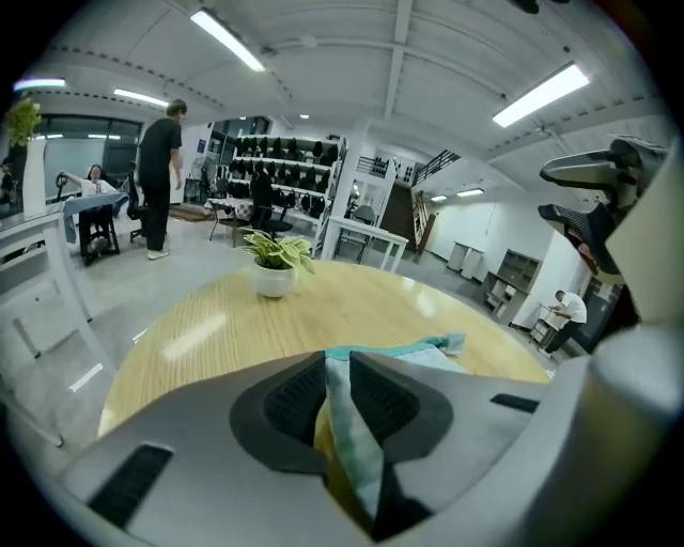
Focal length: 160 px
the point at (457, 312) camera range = 33 cm
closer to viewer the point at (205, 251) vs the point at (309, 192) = the point at (205, 251)
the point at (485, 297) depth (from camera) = 279 cm
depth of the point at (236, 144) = 211 cm
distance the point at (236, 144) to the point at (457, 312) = 366 cm
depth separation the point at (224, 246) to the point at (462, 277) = 147 cm
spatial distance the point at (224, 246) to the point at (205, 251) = 33 cm
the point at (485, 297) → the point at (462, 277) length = 86 cm
